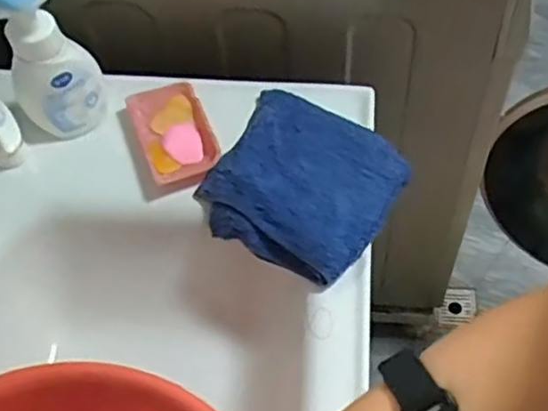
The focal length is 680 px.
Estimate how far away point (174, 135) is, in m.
0.719
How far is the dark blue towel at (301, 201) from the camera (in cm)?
72.0
